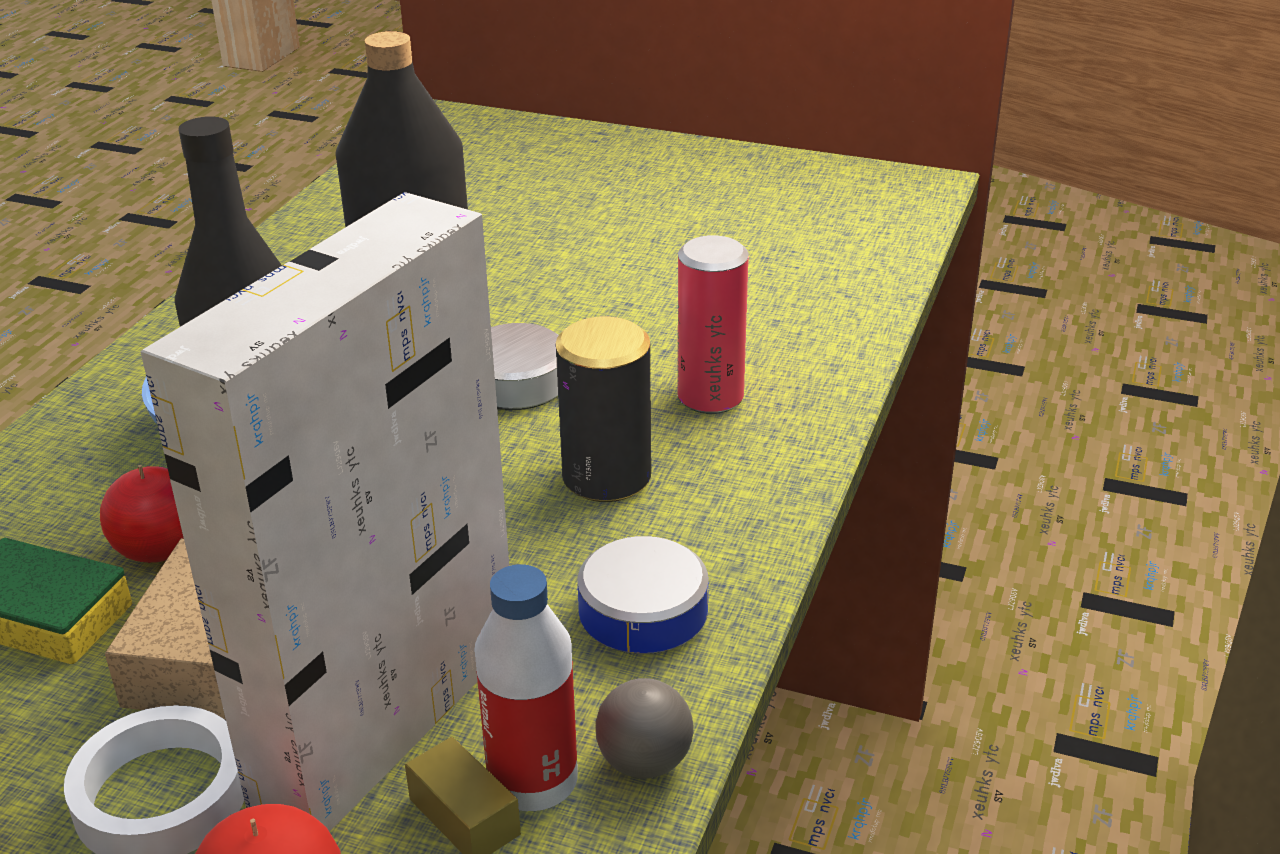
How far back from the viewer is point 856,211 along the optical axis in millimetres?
1484

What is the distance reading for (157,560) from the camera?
1032 millimetres

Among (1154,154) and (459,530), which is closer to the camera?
(459,530)

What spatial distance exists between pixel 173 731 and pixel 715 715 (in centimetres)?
32.4

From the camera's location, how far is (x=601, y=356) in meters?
1.034

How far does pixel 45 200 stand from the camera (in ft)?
10.889

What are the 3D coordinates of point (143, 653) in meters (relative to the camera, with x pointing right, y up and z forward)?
(-0.297, -0.135, 0.905)

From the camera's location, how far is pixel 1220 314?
9.367 feet

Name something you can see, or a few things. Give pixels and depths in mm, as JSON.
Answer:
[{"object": "can", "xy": [604, 408], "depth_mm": 1049}, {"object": "box", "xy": [340, 497], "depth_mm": 767}]

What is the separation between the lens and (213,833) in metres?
0.766

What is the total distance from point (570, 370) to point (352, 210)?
0.616 ft

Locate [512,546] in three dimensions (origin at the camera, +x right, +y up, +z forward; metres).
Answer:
(-0.089, -0.084, 1.059)

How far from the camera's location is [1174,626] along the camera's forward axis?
7.019ft

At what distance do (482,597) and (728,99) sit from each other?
2.758 ft

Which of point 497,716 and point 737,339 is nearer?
point 497,716

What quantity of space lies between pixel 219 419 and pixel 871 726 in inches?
56.98

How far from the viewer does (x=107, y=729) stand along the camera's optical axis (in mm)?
884

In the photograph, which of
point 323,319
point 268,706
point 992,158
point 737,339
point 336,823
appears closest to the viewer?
point 323,319
